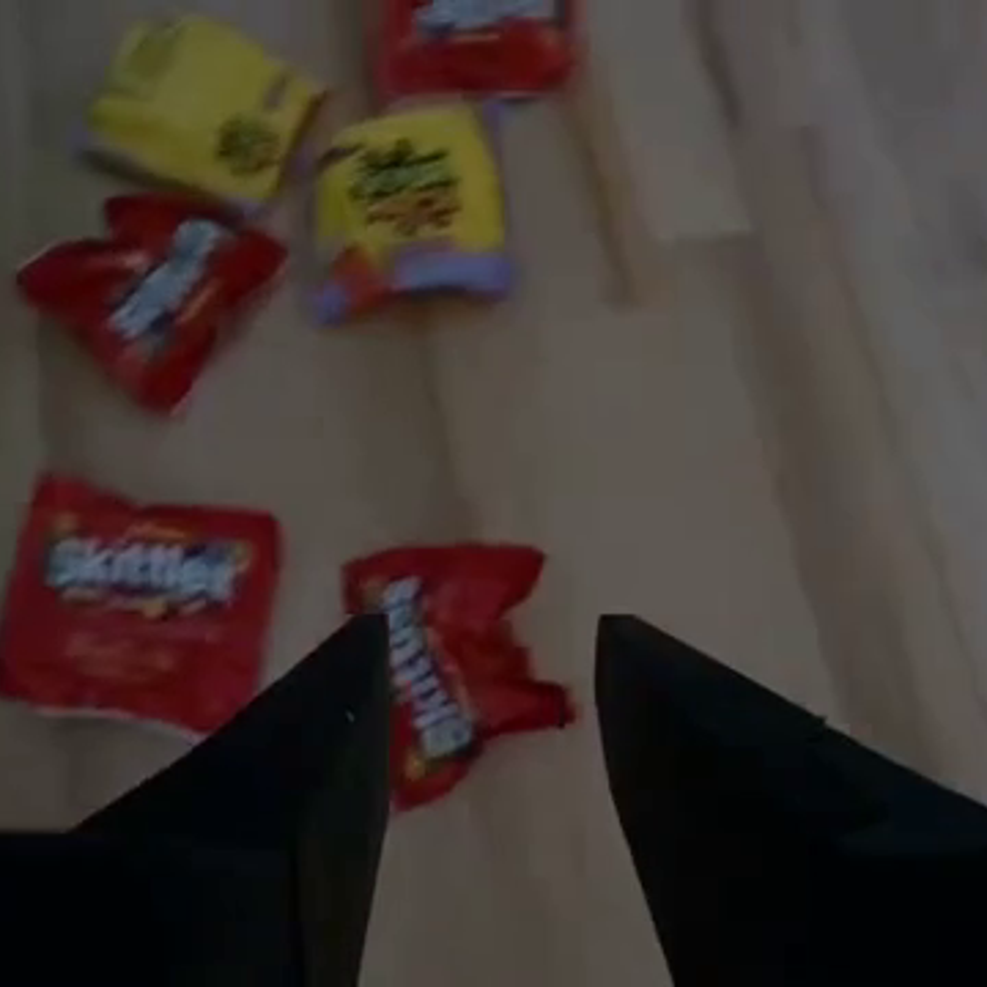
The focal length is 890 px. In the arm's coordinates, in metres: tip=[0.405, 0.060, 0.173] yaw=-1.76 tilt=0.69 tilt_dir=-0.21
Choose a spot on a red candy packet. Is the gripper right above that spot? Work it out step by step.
Red candy packet: at (445, 590)
Where the gripper would land: (442, 741)
Gap right in the picture: about 0.001 m
Gap up in the picture: about 0.044 m
Picture right, in the arm's axes = (cos(yaw), sin(yaw)) = (cos(-1.76), sin(-1.76)) = (-0.188, -0.982)
Picture up, in the arm's axes = (-sin(yaw), cos(yaw)) = (0.982, -0.188)
Move = gap right * picture right + gap up * picture up = 0.001 * (-0.188, -0.982) + 0.044 * (0.982, -0.188) = (0.043, -0.009) m
Target = tip + move = (0.405, 0.060) + (0.043, -0.009) = (0.448, 0.051) m
Length of the move = sqrt(0.043^2 + (-0.009)^2) = 0.044 m
Lined up (within 0.02 m)? 0.044 >= 0.02, so no
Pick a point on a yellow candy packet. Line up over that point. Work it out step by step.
Yellow candy packet: at (201, 111)
Where the gripper would land: (442, 741)
Gap right in the picture: about -0.089 m
Gap up in the picture: about 0.223 m
Picture right, in the arm's axes = (cos(yaw), sin(yaw)) = (cos(-1.76), sin(-1.76)) = (-0.188, -0.982)
Picture up, in the arm's axes = (-sin(yaw), cos(yaw)) = (0.982, -0.188)
Move = gap right * picture right + gap up * picture up = -0.089 * (-0.188, -0.982) + 0.223 * (0.982, -0.188) = (0.236, 0.045) m
Target = tip + move = (0.405, 0.060) + (0.236, 0.045) = (0.641, 0.105) m
Length of the move = sqrt(0.236^2 + 0.045^2) = 0.240 m
Already lined up (within 0.02 m)? 0.240 >= 0.02, so no
